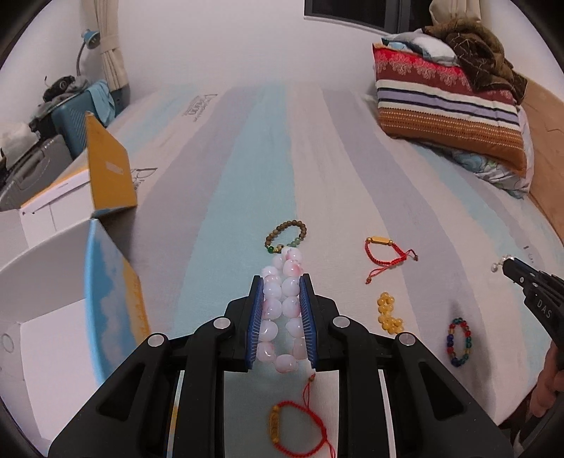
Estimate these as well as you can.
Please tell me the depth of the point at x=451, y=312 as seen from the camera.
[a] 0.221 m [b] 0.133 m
[a] 0.221 m
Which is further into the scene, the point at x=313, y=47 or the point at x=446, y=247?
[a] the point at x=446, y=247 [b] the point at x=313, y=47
[b] the point at x=313, y=47
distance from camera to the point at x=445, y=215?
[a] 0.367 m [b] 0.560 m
[a] 0.367 m
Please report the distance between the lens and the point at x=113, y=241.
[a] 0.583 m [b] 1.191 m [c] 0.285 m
[c] 0.285 m
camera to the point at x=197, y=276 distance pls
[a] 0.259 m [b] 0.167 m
[a] 0.259 m
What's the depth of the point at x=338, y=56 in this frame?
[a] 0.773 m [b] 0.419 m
[a] 0.773 m
